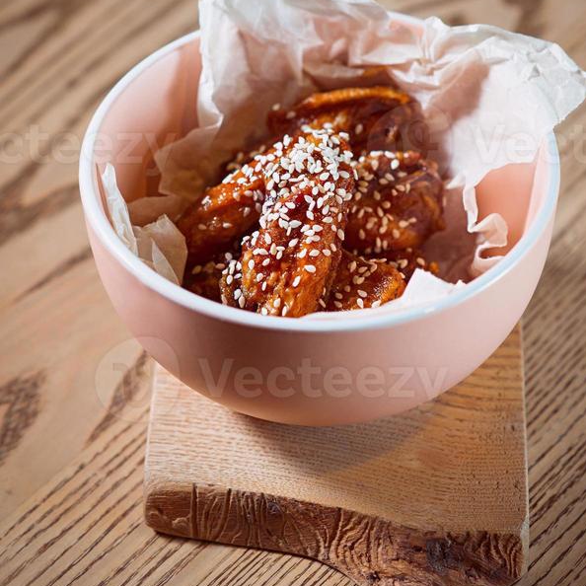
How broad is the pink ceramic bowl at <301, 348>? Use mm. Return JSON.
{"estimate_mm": 131}
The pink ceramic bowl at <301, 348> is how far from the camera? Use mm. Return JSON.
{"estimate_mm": 506}
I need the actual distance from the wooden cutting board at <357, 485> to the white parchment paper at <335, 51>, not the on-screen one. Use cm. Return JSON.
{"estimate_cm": 15.3}
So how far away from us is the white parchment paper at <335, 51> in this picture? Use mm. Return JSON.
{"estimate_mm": 609}
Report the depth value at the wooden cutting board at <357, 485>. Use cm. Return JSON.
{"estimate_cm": 55.3}
